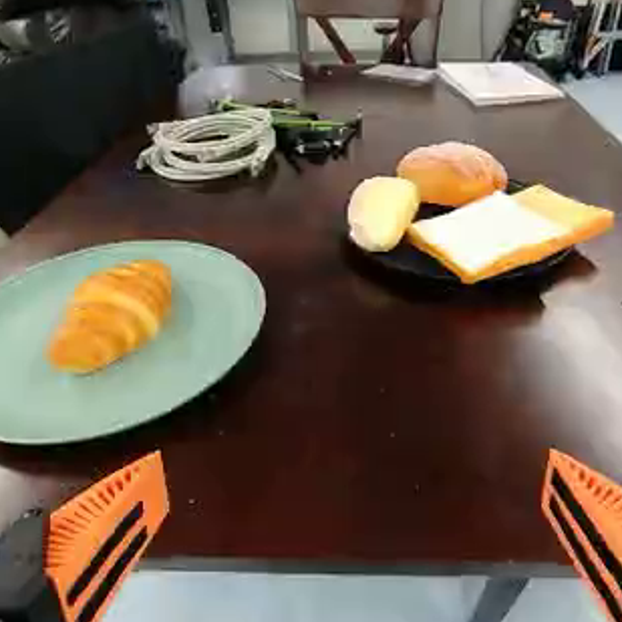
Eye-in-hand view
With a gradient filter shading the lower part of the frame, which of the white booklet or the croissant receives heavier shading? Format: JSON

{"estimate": "the croissant"}

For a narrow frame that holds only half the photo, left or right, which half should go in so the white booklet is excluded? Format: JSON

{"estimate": "left"}

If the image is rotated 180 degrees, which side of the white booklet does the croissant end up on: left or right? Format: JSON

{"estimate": "right"}

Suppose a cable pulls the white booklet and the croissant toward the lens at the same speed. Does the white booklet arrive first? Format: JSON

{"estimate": "no"}

